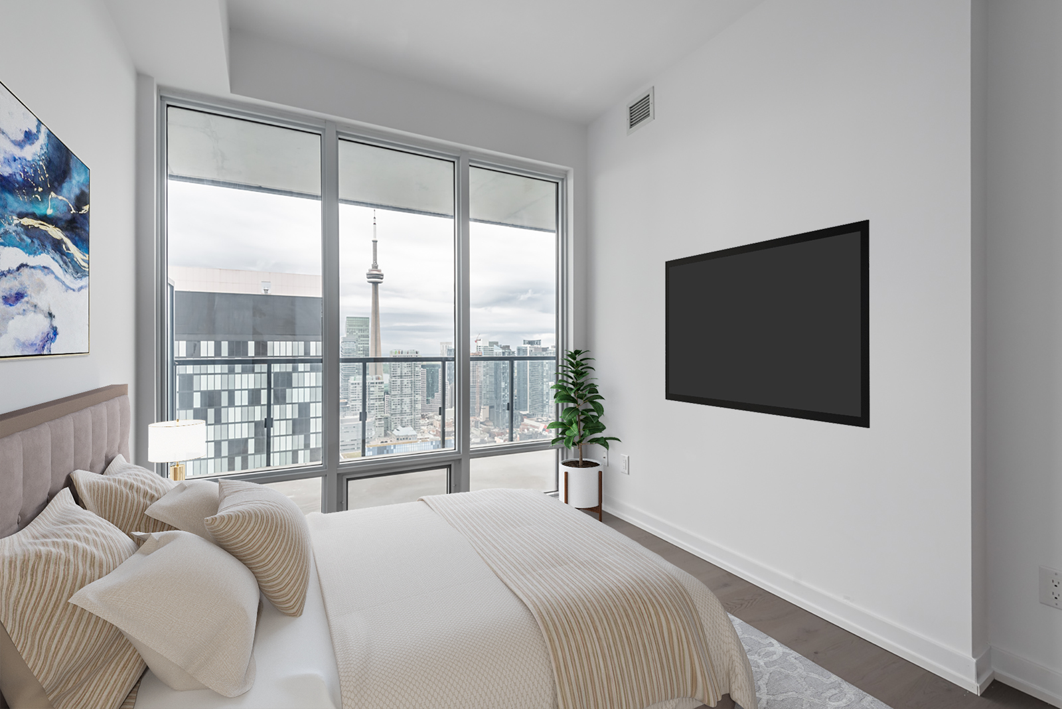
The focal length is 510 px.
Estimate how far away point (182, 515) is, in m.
1.552
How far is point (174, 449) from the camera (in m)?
2.326
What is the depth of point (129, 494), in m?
1.544
